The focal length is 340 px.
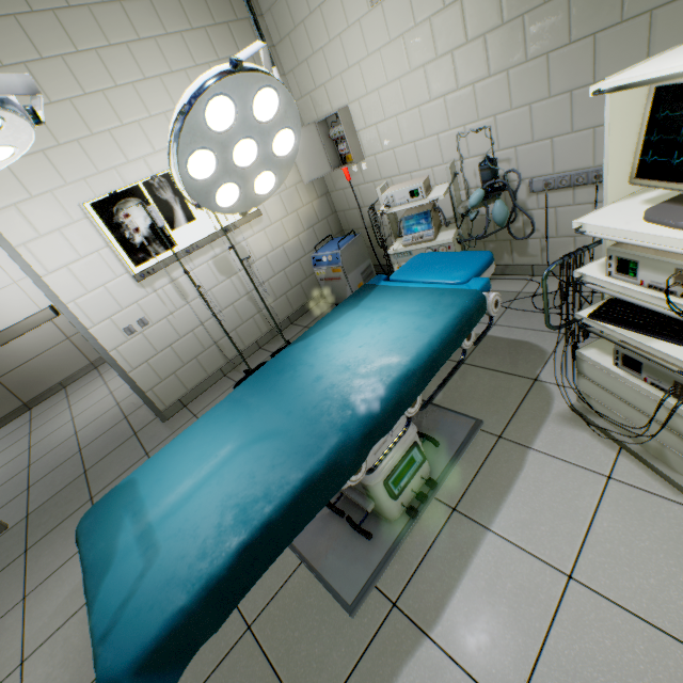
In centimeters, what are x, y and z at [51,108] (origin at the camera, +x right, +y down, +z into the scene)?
(-214, -172, 253)

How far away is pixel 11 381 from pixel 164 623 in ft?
19.8

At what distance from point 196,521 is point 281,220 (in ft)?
11.3

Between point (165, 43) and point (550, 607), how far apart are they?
452cm

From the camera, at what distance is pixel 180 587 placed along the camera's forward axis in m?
0.90

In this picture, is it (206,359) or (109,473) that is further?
(206,359)

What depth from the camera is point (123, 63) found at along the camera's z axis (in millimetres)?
2752

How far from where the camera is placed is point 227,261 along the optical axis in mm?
3574

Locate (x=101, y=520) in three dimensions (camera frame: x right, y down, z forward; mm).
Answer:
(-858, 640, 1224)

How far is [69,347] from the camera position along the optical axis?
5.38 m

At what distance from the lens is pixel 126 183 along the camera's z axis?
290cm

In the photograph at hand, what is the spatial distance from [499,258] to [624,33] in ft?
5.36

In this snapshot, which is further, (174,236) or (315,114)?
(315,114)

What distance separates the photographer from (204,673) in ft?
4.98

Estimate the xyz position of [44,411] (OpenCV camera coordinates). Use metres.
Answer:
(-4.27, 1.00, 4.90)

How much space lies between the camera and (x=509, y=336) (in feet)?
8.43

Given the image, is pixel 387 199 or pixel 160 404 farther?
pixel 160 404

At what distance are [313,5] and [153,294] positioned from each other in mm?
2932

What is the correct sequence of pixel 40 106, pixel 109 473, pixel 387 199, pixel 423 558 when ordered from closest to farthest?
pixel 40 106
pixel 423 558
pixel 387 199
pixel 109 473

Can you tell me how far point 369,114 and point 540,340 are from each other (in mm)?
2589

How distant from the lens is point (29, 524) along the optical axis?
287cm

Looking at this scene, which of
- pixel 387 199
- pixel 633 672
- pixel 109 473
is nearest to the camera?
pixel 633 672

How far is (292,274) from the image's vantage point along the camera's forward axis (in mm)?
4117
